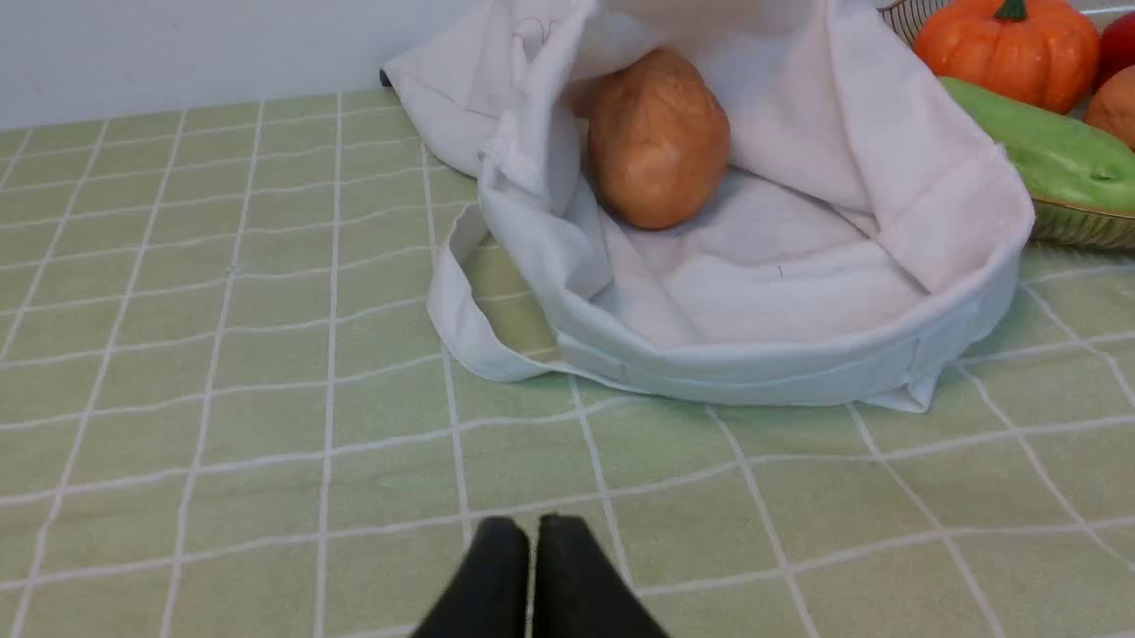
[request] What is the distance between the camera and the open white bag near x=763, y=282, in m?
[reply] The camera is 0.36 metres from the open white bag near x=763, y=282.
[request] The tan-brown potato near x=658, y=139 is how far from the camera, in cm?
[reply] 37 centimetres.
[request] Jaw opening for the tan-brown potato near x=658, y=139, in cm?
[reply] Probably around 6 centimetres.
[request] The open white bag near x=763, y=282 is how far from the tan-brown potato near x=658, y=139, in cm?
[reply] About 8 centimetres.
